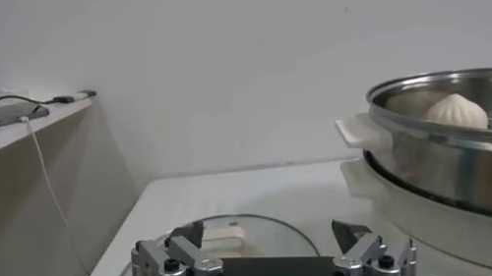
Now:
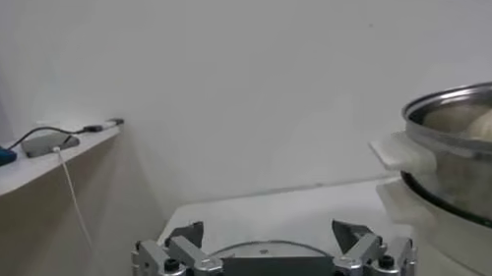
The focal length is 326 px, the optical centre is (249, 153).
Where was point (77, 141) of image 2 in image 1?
[46, 112]
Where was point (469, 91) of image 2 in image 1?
[429, 79]
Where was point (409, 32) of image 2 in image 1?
[381, 18]
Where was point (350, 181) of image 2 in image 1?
[319, 160]
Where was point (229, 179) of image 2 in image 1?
[202, 154]
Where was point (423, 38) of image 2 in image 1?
[394, 25]
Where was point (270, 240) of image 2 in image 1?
[240, 214]
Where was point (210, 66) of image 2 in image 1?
[185, 40]
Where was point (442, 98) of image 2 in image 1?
[404, 84]
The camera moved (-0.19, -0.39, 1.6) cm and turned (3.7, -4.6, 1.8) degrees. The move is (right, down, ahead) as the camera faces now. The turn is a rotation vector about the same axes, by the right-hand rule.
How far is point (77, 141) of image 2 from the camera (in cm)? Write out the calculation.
Same point in image 1: (46, 112)
Lens distortion: small
Without the rotation = (46, 112) rotated by (-3.7, 4.6, -1.8) degrees = (81, 140)
Parallax in x = 81 − 77 = 4 px, too small to triangulate
Depth ≈ 57.8 cm
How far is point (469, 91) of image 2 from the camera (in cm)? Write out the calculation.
Same point in image 1: (429, 79)
Lens distortion: small
Without the rotation = (429, 79) rotated by (-3.7, 4.6, -1.8) degrees = (460, 92)
Parallax in x = 460 − 469 = -9 px, too small to triangulate
Depth ≈ 43.5 cm
